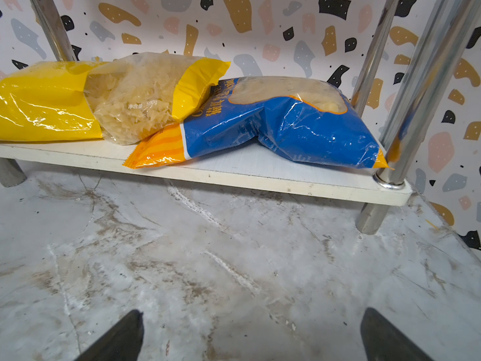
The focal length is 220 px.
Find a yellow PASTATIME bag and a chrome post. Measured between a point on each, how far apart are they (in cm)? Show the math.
Yellow PASTATIME bag: pixel (34, 106), depth: about 22.7 cm
Chrome post: pixel (456, 12), depth: about 14.9 cm
Offset across the image: about 36.2 cm
Depth offset = 22.7 - 14.9 = 7.8 cm
Total distance = sqrt(offset across the image^2 + depth offset^2) = sqrt(36.2^2 + 7.8^2) = 37.0 cm
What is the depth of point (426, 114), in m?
0.184
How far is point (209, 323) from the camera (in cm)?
18.0
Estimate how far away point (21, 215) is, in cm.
25.3
